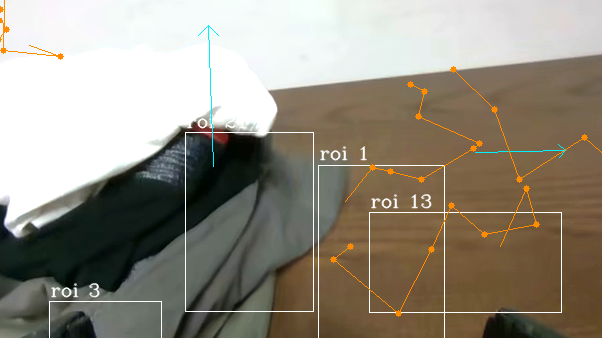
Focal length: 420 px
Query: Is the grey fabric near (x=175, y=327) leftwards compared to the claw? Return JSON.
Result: {"value": true}
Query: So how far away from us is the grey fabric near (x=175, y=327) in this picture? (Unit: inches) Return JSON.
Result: {"value_in": 8.4}
